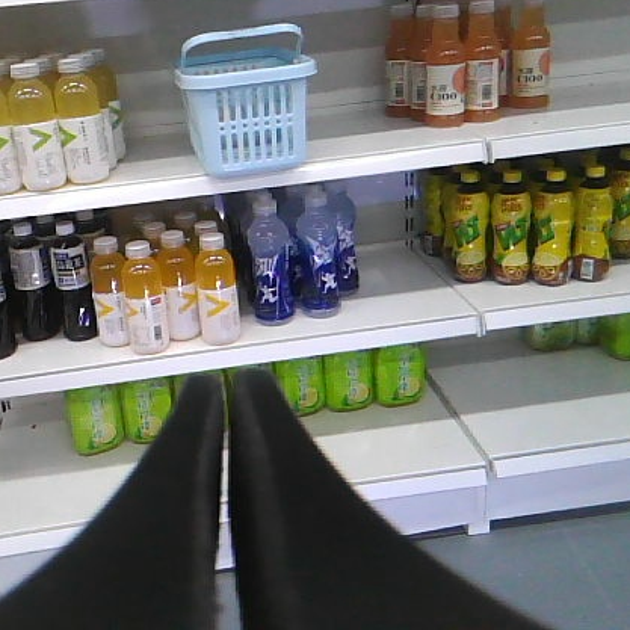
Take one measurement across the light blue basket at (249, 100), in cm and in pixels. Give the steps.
Physical span ≈ 18.2 cm
Edge pixels: (184, 110), (307, 93)
Span in pixels = √((307 − 184)² + (110 − 93)²) = 124 px
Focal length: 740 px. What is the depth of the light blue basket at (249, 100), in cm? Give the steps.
Distance = focal length × physical span / span in pixels = 740 × 18.2 / 124 = 108.6 cm
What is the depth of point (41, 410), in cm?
156.8
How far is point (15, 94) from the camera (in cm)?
108.1
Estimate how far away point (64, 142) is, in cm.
111.4
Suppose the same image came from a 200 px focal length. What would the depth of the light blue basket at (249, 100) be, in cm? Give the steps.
Distance = focal length × physical span / span in pixels = 200 × 18.2 / 124 = 29.4 cm
